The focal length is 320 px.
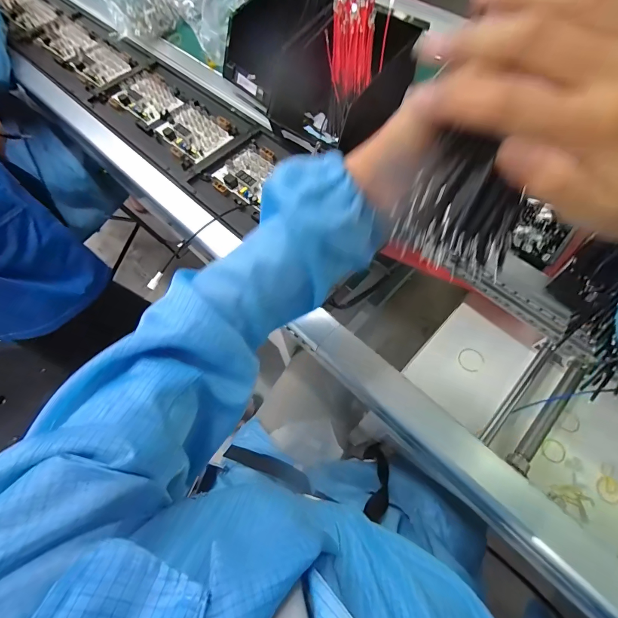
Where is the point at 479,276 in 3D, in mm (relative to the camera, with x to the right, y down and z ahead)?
(256, -49, 488)

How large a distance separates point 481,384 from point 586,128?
458 mm

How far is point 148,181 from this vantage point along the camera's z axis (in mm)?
1202

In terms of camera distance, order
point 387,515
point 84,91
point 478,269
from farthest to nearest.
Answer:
point 84,91 → point 478,269 → point 387,515

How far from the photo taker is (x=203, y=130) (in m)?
0.624

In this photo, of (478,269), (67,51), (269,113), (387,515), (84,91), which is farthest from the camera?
(67,51)

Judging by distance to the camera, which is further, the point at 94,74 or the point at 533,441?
the point at 94,74

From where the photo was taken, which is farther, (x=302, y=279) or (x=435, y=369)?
(x=435, y=369)

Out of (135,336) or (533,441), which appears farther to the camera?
(533,441)

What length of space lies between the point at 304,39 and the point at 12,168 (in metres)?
0.622

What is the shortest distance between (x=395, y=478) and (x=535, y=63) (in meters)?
0.522

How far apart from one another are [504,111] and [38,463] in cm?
28.5

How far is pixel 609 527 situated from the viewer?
0.427 m

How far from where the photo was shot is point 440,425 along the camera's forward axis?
397 mm

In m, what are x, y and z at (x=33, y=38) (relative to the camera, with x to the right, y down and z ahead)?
(-0.679, -0.668, 0.800)

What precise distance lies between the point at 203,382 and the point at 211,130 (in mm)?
553

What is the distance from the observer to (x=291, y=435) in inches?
22.72

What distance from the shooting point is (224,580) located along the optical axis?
0.159 m

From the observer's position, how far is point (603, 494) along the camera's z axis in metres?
0.451

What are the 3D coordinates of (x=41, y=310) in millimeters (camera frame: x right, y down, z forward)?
(-427, 3, 519)

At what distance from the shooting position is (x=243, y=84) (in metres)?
0.613

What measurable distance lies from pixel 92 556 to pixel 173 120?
0.709 m

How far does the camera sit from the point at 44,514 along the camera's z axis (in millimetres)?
158
